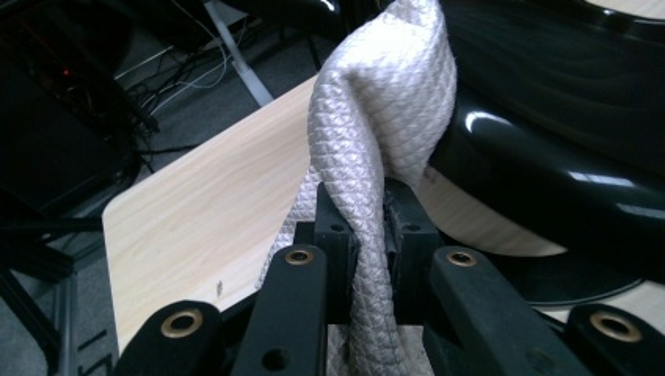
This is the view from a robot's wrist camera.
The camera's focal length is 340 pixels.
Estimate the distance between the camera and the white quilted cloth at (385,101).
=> 9.3 centimeters or so.
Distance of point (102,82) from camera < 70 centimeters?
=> no
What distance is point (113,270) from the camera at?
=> Somewhere near 38.4 centimeters.
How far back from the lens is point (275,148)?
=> About 43.1 centimeters.
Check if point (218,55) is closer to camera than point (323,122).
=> no
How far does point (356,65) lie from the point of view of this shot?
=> Somewhere near 9.2 centimeters.
